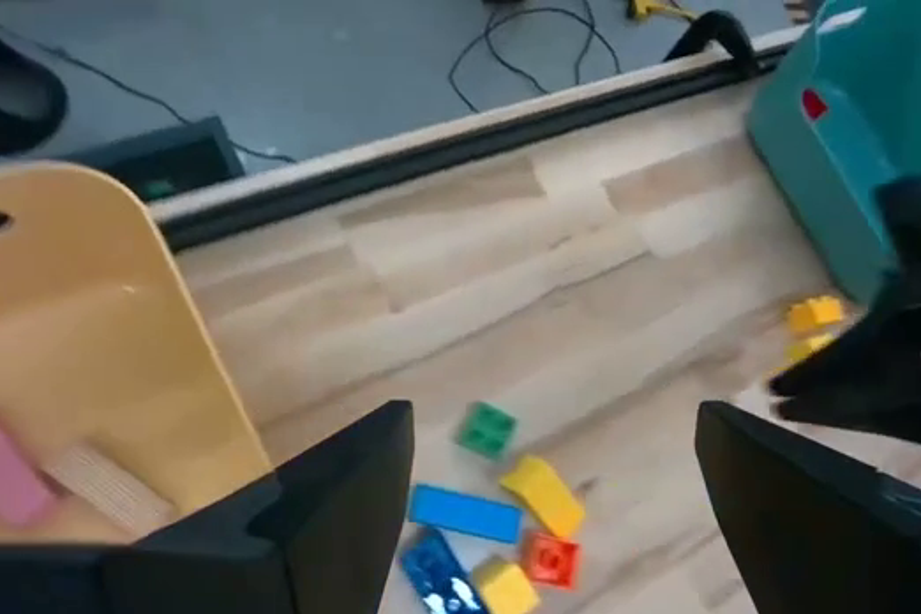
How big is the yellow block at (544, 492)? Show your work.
Real span ≈ 6.5 cm
Endpoints: (516, 466), (579, 525)
Span in the image = sqrt((579 - 516)^2 + (525 - 466)^2) = 86 px
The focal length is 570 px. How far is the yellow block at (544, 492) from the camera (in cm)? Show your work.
Depth = focal length * real span / span in the image = 570 * 6.5 / 86 = 43.1 cm
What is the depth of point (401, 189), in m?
0.459
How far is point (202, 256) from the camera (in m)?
0.404
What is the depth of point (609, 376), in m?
0.463
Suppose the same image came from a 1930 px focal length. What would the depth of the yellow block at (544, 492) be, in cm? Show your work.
Depth = focal length * real span / span in the image = 1930 * 6.5 / 86 = 145.9 cm
